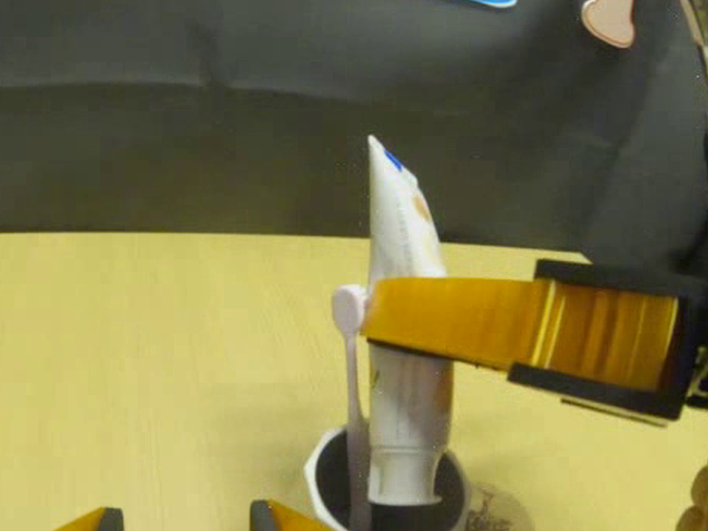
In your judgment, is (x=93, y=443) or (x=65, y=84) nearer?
(x=93, y=443)

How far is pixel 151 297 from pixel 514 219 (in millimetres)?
549

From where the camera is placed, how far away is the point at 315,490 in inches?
7.55

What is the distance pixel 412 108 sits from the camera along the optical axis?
0.586m

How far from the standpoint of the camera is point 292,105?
1.752 feet

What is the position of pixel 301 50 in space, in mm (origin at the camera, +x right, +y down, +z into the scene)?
(-39, -275, 506)

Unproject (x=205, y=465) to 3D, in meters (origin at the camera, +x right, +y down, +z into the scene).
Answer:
(-0.090, 0.151, 0.288)

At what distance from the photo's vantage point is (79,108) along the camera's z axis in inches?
17.62

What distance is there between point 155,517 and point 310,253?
15.44 inches

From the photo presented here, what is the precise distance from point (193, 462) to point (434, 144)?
51.2 cm

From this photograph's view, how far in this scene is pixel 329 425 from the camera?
0.354 m

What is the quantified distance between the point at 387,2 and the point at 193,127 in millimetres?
294

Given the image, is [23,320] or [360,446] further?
[23,320]

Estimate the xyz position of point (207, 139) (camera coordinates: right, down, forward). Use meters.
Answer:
(-0.157, -0.164, 0.518)

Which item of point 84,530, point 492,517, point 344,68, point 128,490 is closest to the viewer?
point 84,530

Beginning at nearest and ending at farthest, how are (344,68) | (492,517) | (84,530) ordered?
(84,530), (492,517), (344,68)

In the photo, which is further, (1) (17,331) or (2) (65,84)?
(2) (65,84)

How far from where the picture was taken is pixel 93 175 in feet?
1.598

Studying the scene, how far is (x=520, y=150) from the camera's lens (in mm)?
670

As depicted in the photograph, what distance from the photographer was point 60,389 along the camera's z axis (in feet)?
0.975

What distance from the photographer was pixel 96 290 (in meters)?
0.410

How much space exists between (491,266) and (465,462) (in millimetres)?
376

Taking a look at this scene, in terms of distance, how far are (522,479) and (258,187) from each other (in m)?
0.449
